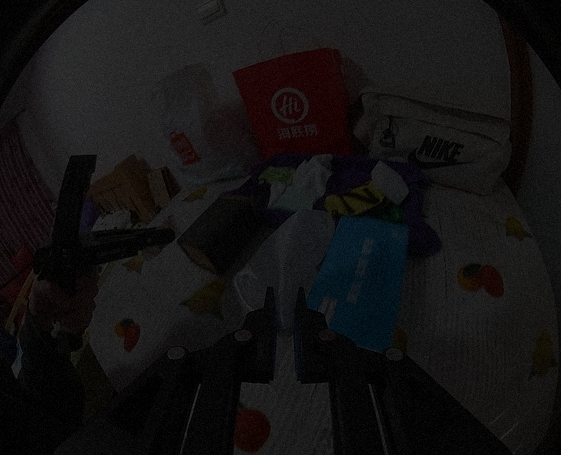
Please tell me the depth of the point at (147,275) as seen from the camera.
Close to 0.366 meters.
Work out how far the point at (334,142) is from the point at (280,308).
~0.423 meters
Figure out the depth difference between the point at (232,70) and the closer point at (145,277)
0.106 meters more distance.
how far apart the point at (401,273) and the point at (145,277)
Straight line: 0.432 meters.
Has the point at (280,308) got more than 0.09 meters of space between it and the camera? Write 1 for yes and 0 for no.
1
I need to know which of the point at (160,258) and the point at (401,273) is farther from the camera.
The point at (160,258), by depth.
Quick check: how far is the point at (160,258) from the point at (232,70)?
Somewhere around 0.540 meters.
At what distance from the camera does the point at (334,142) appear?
It's roughly 0.439 meters from the lens.
